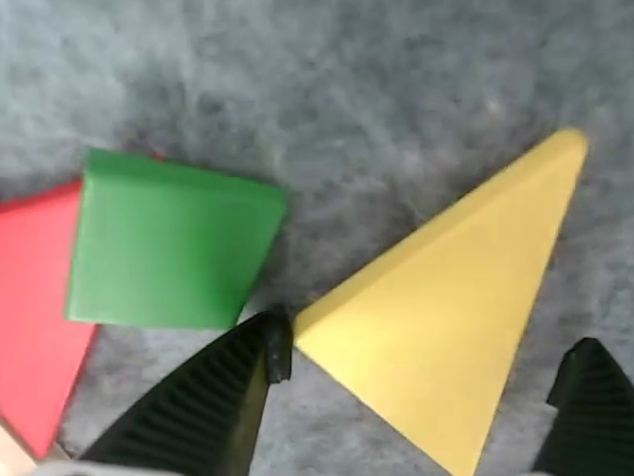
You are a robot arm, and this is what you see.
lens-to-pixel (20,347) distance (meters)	0.117
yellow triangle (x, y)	(457,317)
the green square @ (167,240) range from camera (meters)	0.093
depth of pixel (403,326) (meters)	0.106
